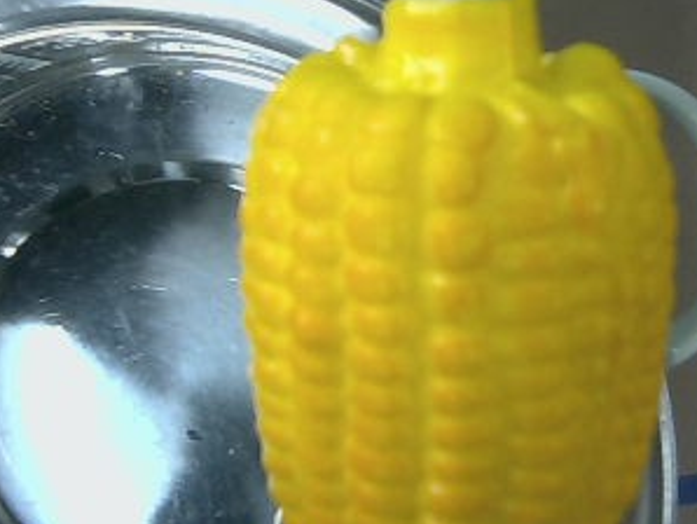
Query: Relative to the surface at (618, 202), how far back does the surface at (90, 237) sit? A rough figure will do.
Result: approximately 0.21 meters
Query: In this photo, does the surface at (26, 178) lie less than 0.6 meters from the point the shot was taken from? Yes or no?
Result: yes
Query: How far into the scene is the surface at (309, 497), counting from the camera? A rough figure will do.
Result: approximately 0.14 meters
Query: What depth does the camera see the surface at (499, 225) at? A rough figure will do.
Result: approximately 0.12 meters
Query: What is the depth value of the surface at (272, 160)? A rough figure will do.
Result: approximately 0.13 meters
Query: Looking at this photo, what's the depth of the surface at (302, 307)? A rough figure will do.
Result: approximately 0.13 meters
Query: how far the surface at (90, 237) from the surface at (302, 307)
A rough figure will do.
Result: approximately 0.22 meters
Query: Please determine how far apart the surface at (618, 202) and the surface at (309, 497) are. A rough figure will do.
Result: approximately 0.05 meters
